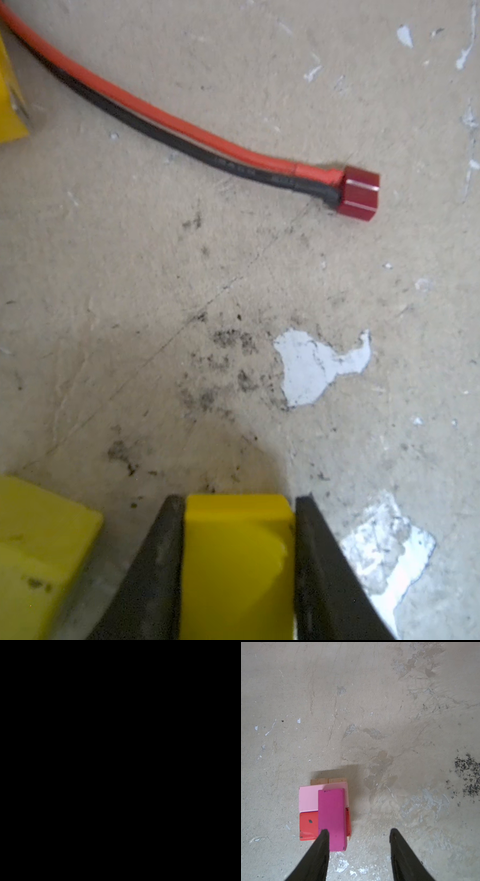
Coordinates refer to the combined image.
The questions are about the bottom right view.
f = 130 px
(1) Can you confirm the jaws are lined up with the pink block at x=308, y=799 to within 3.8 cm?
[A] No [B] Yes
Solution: [A]
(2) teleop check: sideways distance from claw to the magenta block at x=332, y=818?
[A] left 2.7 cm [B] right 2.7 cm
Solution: [A]
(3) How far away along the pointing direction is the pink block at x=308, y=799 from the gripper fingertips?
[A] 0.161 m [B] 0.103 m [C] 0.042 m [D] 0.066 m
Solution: [D]
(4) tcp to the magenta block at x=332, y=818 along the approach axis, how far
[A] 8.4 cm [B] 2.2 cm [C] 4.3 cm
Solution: [C]
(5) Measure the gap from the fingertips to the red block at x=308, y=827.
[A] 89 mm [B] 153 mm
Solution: [A]
